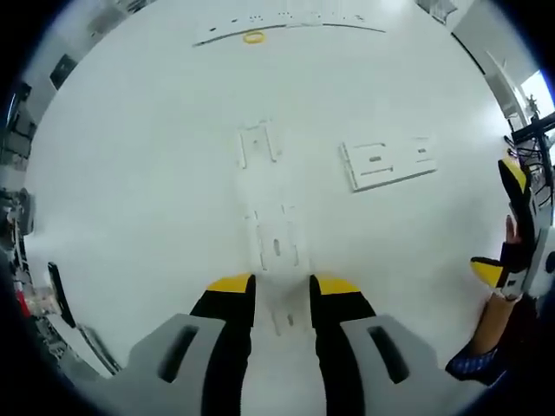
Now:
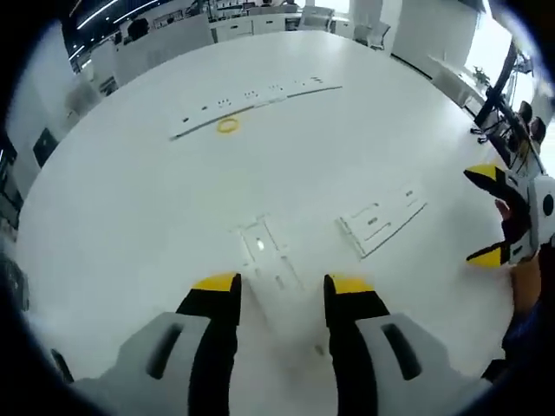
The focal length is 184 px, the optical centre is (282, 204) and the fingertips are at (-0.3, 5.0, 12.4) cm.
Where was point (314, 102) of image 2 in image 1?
[349, 36]
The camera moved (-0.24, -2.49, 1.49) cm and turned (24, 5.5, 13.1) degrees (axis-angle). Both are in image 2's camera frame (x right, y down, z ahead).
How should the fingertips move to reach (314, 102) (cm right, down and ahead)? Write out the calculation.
Same point in image 1: (349, 36)
Lens distortion: too large to triangulate
Depth: about 21.6 cm
Right of the camera: about 4.2 cm
Down from the camera: about -13.6 cm
Offset = (right, down, depth) - fingertips = (4.2, -13.6, 21.6) - (-0.3, 5.0, 12.4) = (4.5, -18.6, 9.2) cm
Is that point where the fingertips would close? no
